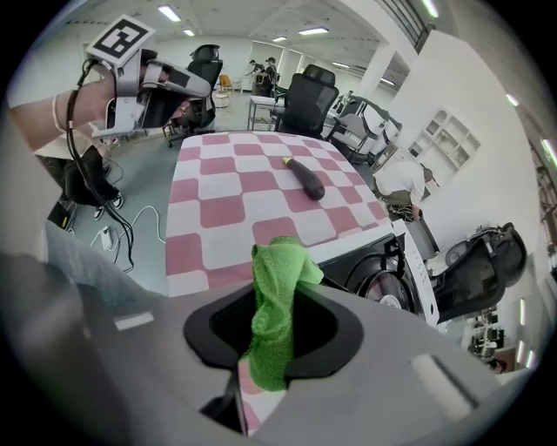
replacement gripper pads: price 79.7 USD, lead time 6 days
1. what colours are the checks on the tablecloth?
pink and white
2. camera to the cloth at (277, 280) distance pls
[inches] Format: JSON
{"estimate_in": 2.9}
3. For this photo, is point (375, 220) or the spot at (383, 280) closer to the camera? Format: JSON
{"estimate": "spot at (383, 280)"}
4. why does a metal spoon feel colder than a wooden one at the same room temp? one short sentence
Metal conducts heat away from your hand faster than wood does.
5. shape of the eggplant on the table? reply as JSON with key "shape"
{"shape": "elongated, rounded at the ends"}
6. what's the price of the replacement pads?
79.7 USD
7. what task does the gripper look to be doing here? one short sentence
It seems to be holding or moving a green cloth near a table.
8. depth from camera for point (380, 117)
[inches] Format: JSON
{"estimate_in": 54.8}
